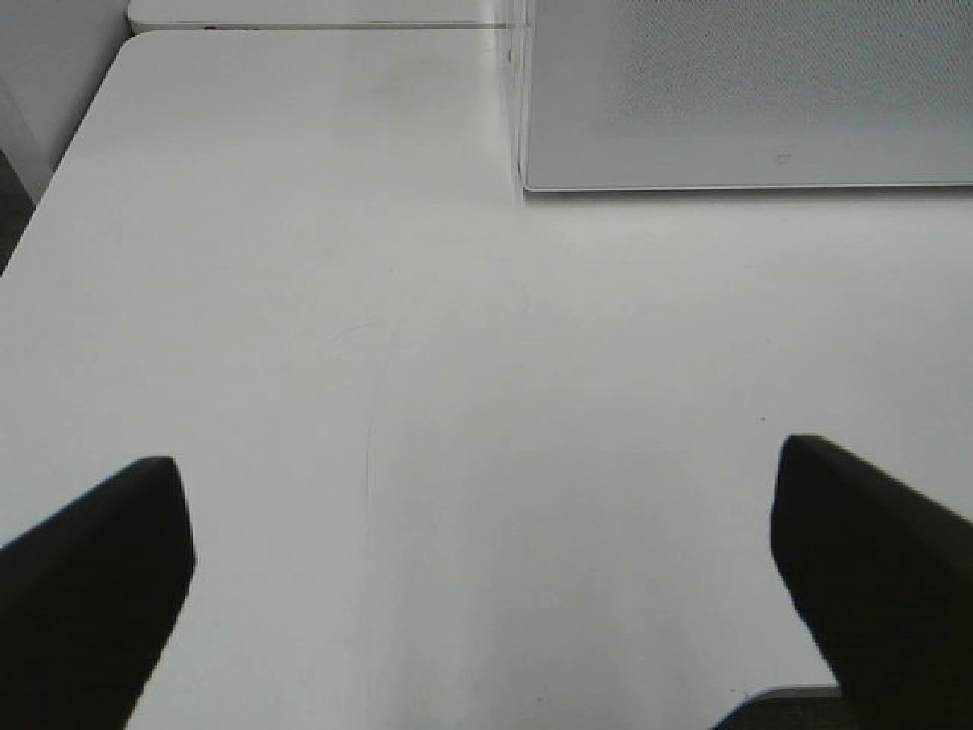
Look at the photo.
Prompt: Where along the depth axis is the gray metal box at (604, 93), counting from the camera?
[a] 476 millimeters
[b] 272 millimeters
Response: [a] 476 millimeters

